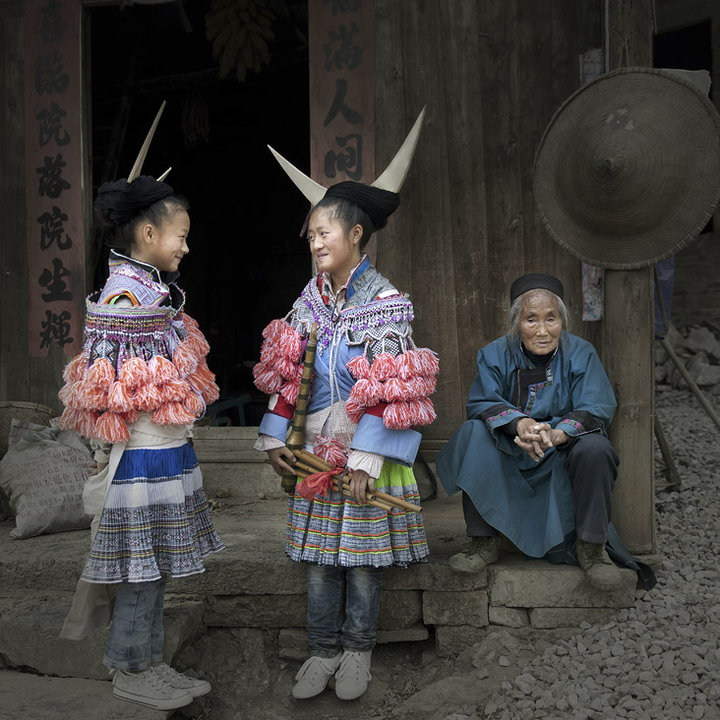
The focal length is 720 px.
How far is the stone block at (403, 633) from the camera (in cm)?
333.0
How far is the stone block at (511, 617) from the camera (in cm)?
324.2
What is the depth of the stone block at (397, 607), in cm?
330.7
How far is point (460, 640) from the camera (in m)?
3.285
